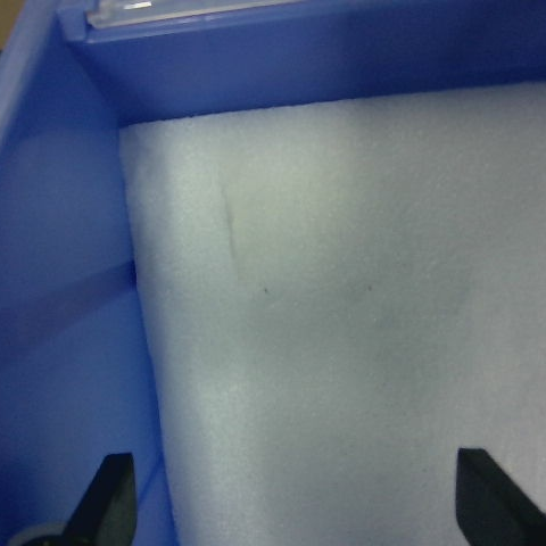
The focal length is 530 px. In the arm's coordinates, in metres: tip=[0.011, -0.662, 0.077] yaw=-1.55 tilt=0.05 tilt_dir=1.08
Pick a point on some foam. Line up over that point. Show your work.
Foam: pixel (364, 267)
Spot straight below the gripper: (287, 405)
Offset right in the image ≈ 0.031 m
Offset up in the image ≈ 0.055 m
Image right, in the arm's axes = (cos(yaw), sin(yaw)) = (cos(-1.55), sin(-1.55)) = (0.021, -1.000)
Image up, in the arm's axes = (-sin(yaw), cos(yaw)) = (1.000, 0.021)
Move = offset right × image right + offset up × image up = 0.031 × (0.021, -1.000) + 0.055 × (1.000, 0.021) = (0.056, -0.030) m
Target = tip + move = (0.011, -0.662) + (0.056, -0.030) = (0.067, -0.692) m
Length of the move = √(0.056² + (-0.030)²) = 0.064 m
Already lined up (within 0.02 m)? 0.064 ≥ 0.02, so no
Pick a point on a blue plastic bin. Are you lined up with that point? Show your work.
Blue plastic bin: pixel (17, 309)
Spot straight below the gripper: (287, 405)
Offset right in the image ≈ -0.067 m
Offset up in the image ≈ 0.052 m
Image right, in the arm's axes = (cos(yaw), sin(yaw)) = (cos(-1.55), sin(-1.55)) = (0.021, -1.000)
Image up, in the arm's axes = (-sin(yaw), cos(yaw)) = (1.000, 0.021)
Move = offset right × image right + offset up × image up = -0.067 × (0.021, -1.000) + 0.052 × (1.000, 0.021) = (0.051, 0.068) m
Target = tip + move = (0.011, -0.662) + (0.051, 0.068) = (0.062, -0.594) m
Length of the move = √(0.051² + 0.068²) = 0.085 m
Lined up (within 0.02 m)? 0.085 ≥ 0.02, so no
